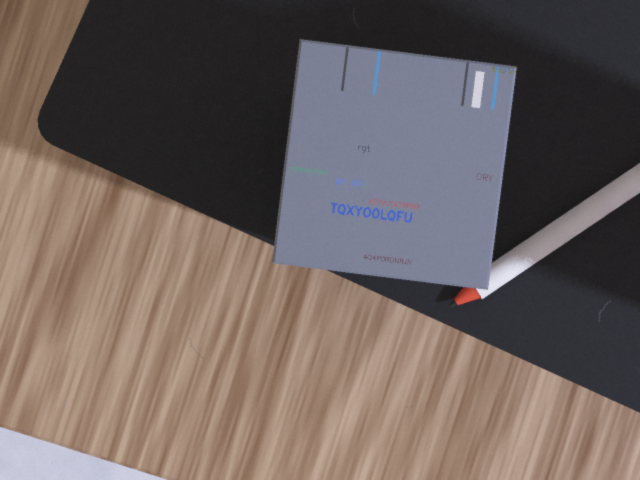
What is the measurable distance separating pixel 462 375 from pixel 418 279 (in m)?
0.211

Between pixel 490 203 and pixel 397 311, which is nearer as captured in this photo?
pixel 490 203

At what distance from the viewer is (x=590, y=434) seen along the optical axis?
25.50 inches

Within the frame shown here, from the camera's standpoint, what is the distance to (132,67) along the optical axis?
0.641 meters

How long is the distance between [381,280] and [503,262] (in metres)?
0.057

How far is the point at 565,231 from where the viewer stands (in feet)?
2.077

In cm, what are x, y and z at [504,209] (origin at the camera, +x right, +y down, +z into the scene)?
(8.6, -1.4, 64.4)

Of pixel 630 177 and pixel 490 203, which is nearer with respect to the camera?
pixel 490 203

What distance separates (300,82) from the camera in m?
0.443

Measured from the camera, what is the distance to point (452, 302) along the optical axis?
0.638m

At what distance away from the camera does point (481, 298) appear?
0.641 meters

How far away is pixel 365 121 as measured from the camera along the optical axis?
17.45 inches

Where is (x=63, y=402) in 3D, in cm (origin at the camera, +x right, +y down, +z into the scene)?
(-11.9, 7.6, 64.6)

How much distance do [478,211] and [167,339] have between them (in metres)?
0.241

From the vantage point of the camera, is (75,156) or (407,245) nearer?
(407,245)

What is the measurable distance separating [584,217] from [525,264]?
0.113 ft

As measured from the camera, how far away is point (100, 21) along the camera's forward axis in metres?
0.640

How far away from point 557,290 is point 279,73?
0.164 m

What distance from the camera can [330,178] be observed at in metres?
0.444

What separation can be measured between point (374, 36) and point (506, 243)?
11.4 centimetres

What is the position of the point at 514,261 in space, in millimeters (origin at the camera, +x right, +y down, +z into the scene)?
(89, 10, 633)
